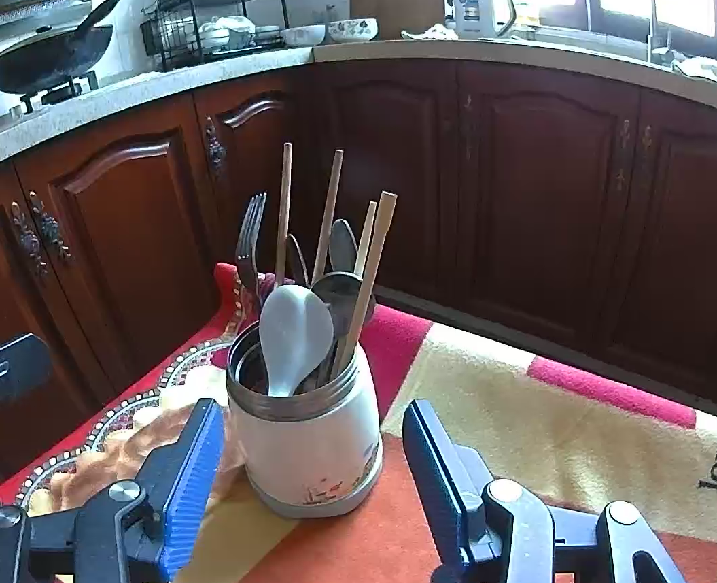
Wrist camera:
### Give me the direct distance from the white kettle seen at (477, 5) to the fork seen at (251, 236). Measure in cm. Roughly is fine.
121

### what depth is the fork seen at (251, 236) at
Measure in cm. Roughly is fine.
26

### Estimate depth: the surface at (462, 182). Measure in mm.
981

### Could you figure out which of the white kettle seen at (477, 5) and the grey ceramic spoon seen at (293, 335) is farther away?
white kettle

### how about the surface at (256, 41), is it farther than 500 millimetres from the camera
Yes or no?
yes

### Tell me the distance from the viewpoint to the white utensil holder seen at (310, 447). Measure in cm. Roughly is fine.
24

